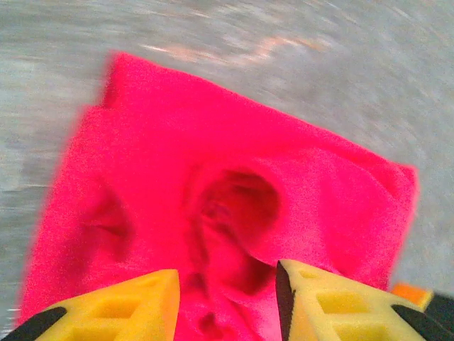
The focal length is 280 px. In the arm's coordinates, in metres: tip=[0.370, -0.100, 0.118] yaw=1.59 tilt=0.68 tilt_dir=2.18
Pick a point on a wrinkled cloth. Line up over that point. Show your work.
Wrinkled cloth: at (233, 177)
Spot straight below the gripper: (142, 214)
Gap right in the image ~ 0.057 m
Gap up in the image ~ 0.021 m
Image right, in the arm's axes = (cos(yaw), sin(yaw)) = (cos(1.59), sin(1.59)) = (-0.019, 1.000)
Image up, in the arm's axes = (-sin(yaw), cos(yaw)) = (-1.000, -0.019)
Move = gap right * image right + gap up * image up = 0.057 * (-0.019, 1.000) + 0.021 * (-1.000, -0.019) = (-0.022, 0.057) m
Target = tip + move = (0.370, -0.100) + (-0.022, 0.057) = (0.348, -0.043) m
Length of the move = sqrt((-0.022)**2 + 0.057**2) = 0.061 m
Lined up to begin with (within 0.02 m)? 0.061 >= 0.02, so no
